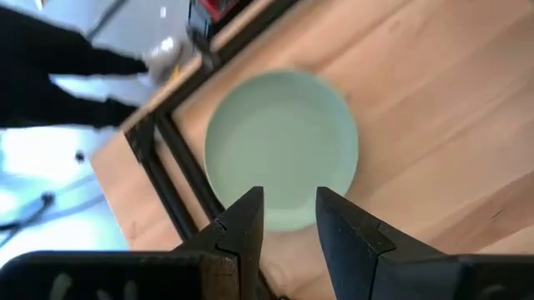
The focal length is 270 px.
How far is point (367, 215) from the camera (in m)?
0.079
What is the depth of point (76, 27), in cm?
179.6
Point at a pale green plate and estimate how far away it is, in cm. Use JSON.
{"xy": [283, 142], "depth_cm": 36.5}
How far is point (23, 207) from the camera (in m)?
1.843
